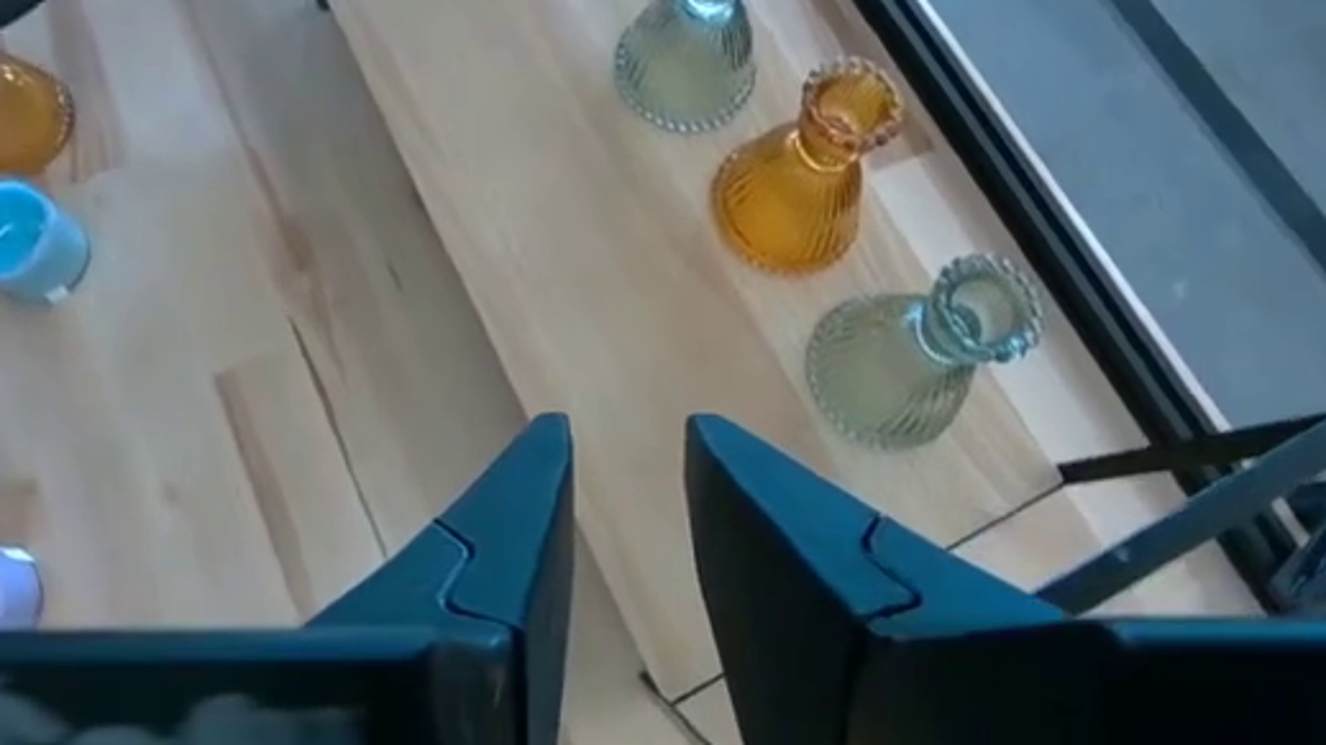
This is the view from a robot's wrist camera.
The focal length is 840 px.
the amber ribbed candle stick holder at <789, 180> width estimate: 2 inches
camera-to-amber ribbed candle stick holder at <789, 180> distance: 14 inches
